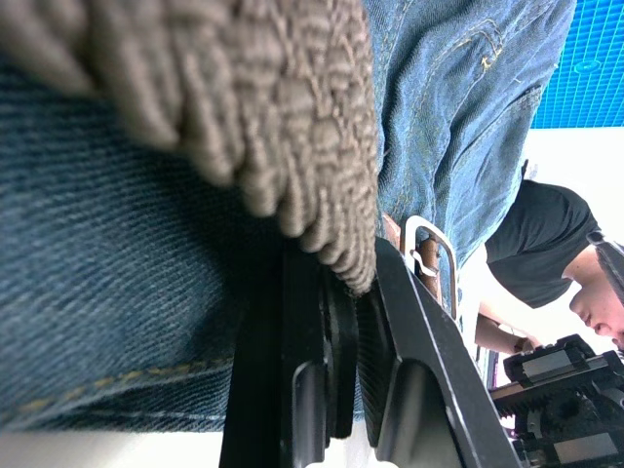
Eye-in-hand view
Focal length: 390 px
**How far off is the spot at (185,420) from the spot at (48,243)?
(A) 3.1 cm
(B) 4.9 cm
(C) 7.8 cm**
B

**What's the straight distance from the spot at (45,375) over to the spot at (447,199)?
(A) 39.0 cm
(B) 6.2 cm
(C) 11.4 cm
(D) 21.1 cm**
D

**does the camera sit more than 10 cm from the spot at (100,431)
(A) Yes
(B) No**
B

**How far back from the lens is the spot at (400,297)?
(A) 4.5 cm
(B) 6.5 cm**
B

